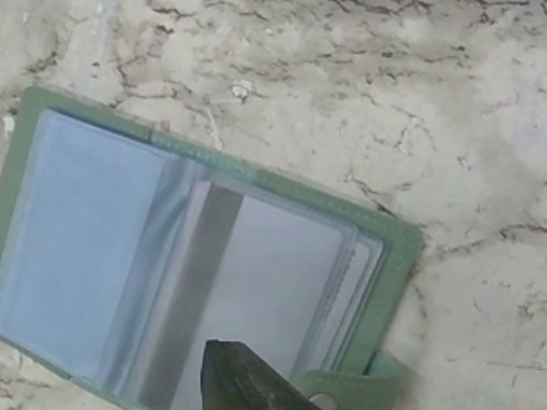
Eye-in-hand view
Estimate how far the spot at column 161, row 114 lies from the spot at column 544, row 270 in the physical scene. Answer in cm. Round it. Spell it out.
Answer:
fourteen centimetres
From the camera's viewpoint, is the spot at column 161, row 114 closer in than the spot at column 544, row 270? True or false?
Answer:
false
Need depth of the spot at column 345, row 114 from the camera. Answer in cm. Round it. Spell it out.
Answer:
twenty-seven centimetres
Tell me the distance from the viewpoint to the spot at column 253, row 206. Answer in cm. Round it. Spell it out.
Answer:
twenty-seven centimetres
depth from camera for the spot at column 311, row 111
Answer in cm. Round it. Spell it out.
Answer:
twenty-eight centimetres
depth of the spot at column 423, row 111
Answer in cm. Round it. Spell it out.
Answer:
twenty-six centimetres
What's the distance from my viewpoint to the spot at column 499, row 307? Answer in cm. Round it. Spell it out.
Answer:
twenty-six centimetres
